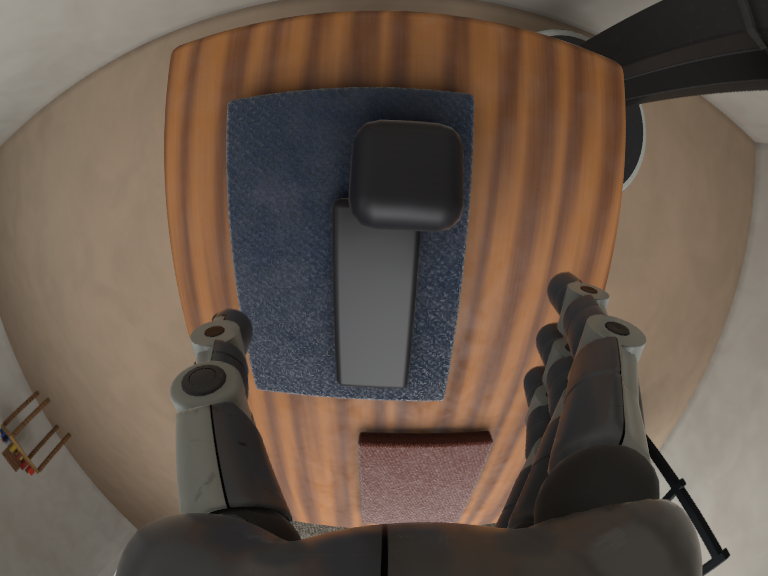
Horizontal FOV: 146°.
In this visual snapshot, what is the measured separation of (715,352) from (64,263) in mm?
4726

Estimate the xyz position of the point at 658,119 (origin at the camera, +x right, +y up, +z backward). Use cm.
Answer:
(130.4, 80.1, -84.5)

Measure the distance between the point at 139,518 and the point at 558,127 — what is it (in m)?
6.113

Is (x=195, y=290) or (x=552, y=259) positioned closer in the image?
(x=552, y=259)

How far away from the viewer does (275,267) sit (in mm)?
290

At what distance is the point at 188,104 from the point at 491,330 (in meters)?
0.457

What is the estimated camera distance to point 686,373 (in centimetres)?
136.3

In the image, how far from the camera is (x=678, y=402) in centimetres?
146.7

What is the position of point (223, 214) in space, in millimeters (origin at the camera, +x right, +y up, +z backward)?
(-183, 84, -304)

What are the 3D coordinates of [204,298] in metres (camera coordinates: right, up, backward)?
(-0.231, -0.014, -0.342)

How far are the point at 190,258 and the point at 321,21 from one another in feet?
1.038

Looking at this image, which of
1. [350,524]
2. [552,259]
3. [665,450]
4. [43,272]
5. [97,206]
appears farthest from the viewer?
[665,450]

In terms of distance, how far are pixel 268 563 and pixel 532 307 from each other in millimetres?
368

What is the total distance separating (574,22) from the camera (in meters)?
0.713

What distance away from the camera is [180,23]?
72.4cm

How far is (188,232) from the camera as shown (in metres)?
0.311

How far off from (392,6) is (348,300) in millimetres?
1175

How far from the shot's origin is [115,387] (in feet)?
4.891

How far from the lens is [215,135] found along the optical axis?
0.272m

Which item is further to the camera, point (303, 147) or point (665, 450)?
point (665, 450)

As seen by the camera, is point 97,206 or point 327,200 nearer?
point 327,200

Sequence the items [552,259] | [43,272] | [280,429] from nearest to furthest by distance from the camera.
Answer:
[552,259]
[280,429]
[43,272]

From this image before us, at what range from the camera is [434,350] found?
319 mm
